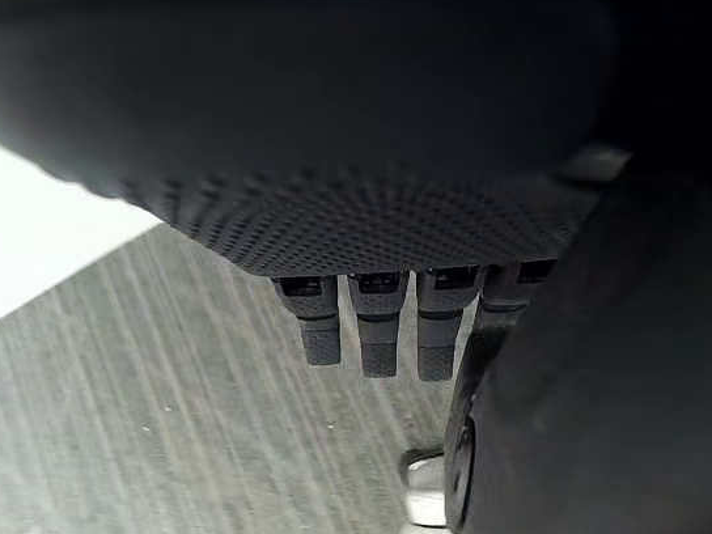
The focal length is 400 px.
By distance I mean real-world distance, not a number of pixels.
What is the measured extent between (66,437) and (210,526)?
0.903 feet

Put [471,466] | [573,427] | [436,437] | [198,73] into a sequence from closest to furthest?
[198,73] < [573,427] < [471,466] < [436,437]

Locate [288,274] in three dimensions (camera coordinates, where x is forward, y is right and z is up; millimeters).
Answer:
(92, -16, -2)

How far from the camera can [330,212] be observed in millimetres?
68

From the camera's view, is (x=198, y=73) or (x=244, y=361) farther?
(x=244, y=361)

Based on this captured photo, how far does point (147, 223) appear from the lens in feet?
2.165

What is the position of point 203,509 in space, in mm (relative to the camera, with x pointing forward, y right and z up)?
(539, -218, -347)

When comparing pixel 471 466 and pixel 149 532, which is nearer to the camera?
pixel 471 466

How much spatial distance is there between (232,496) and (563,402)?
593 mm

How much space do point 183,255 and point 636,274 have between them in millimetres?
665

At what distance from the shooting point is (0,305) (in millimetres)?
681

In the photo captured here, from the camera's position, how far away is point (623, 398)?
60 mm

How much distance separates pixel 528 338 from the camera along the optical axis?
3.26 inches

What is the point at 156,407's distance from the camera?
586 millimetres

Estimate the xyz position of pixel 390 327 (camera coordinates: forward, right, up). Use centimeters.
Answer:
(13.3, 1.2, -2.1)

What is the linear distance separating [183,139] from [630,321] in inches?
2.80

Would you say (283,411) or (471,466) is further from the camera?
(283,411)

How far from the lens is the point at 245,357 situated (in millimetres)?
579

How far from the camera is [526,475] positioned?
7.8 cm

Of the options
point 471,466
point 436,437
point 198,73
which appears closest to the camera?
point 198,73

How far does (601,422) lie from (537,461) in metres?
0.018

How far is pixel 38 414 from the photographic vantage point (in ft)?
2.028
